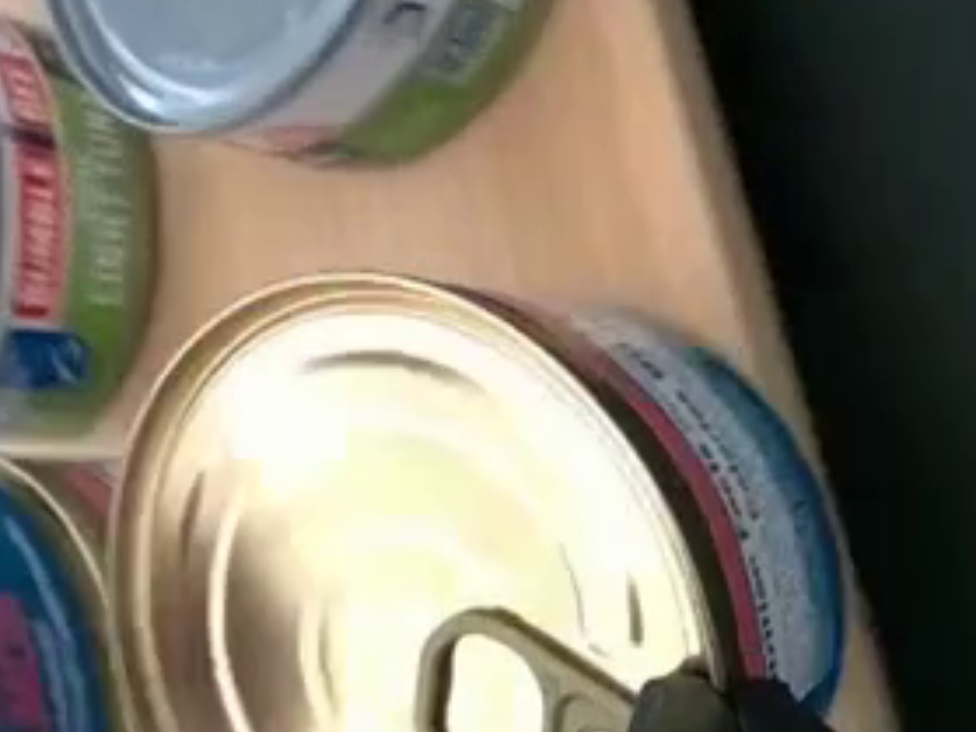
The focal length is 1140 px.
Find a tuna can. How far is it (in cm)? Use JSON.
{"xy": [313, 26], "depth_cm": 14.6}
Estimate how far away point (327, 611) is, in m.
0.14
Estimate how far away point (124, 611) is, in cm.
15.0
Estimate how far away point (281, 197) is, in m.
0.20
